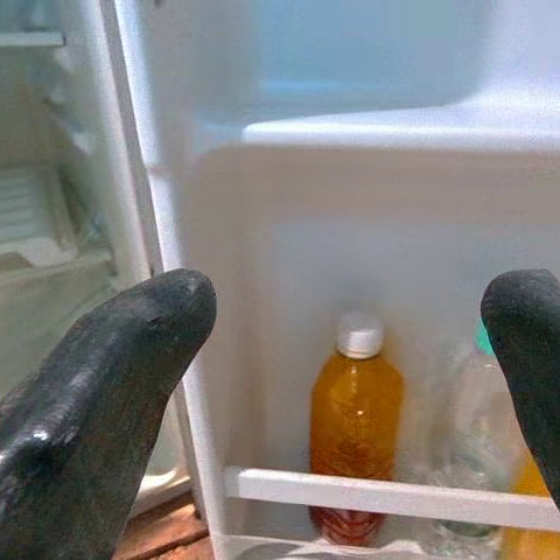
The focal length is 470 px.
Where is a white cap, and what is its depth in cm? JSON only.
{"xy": [359, 338], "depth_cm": 28.0}
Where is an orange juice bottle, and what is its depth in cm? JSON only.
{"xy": [357, 393], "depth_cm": 28.9}
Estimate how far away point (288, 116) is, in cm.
19.8
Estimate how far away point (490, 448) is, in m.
0.278
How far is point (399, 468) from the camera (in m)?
0.330
